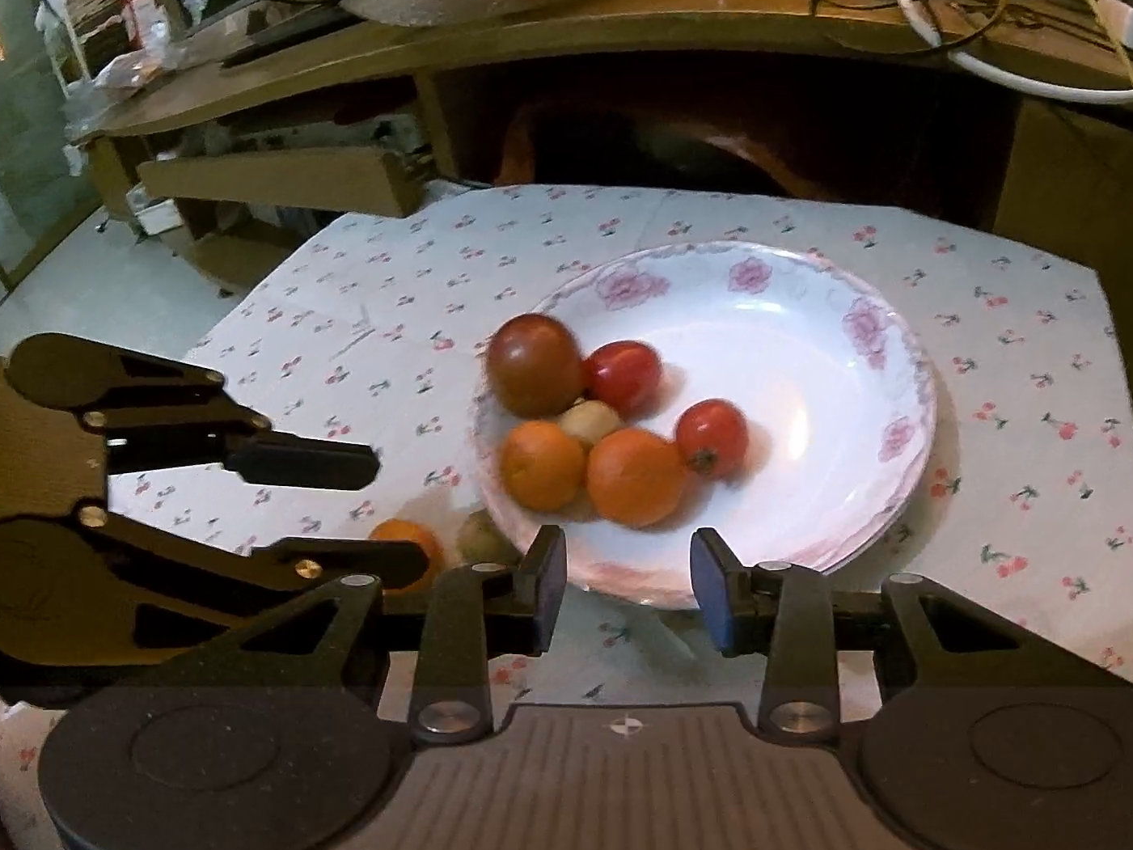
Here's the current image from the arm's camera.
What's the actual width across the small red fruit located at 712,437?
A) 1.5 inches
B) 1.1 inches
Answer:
B
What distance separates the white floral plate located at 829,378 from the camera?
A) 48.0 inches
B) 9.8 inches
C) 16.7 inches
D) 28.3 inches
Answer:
B
